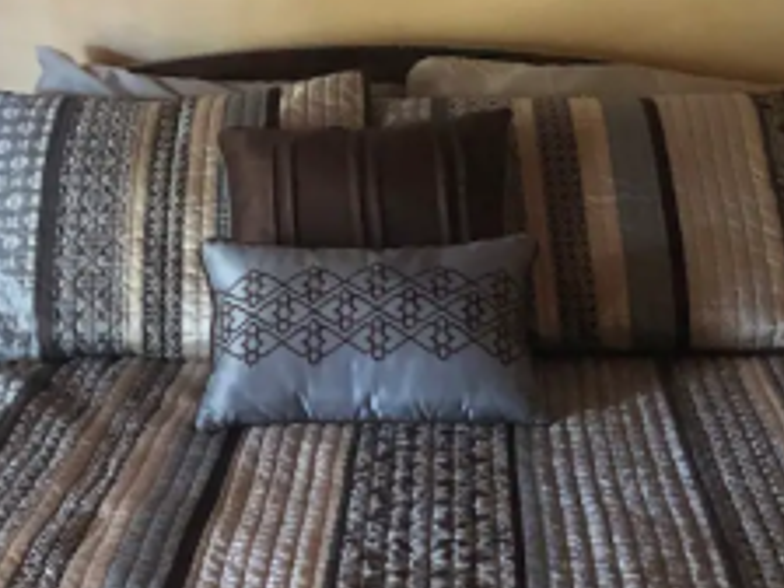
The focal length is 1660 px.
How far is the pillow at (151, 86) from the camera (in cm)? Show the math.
Opposite edges: (37, 59), (265, 86)
Real span: about 33.5 cm
Span in pixels = sqrt((265 - 37)^2 + (86 - 59)^2) = 230 px
Distance = focal length * real span / span in pixels = 1660 * 33.5 / 230 = 241.8 cm
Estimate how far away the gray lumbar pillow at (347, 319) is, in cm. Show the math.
Opposite edges: (212, 334), (528, 328)
Real span: about 35.9 cm
Span in pixels = sqrt((528 - 212)^2 + (334 - 328)^2) = 316 px
Distance = focal length * real span / span in pixels = 1660 * 35.9 / 316 = 188.6 cm
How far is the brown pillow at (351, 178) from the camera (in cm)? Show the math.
Opposite edges: (229, 196), (510, 172)
Real span: about 34.4 cm
Span in pixels = sqrt((510 - 229)^2 + (196 - 172)^2) = 282 px
Distance = focal length * real span / span in pixels = 1660 * 34.4 / 282 = 202.5 cm
